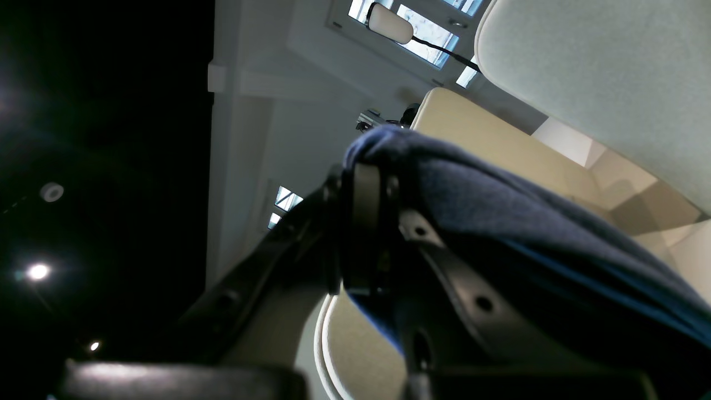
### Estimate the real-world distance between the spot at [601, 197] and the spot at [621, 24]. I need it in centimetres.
Approximately 40 cm

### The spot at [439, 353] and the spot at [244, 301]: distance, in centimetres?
Approximately 5 cm

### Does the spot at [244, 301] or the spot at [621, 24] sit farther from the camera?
The spot at [621, 24]

